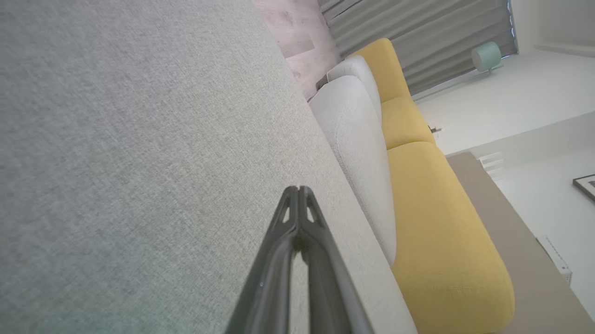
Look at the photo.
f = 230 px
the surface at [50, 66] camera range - 10.3 cm
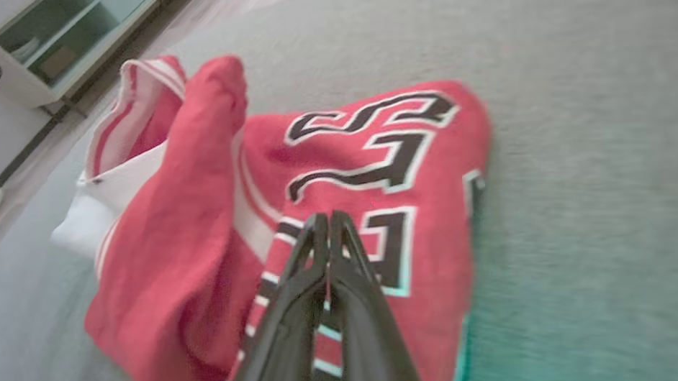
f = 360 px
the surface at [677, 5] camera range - 15.4 cm
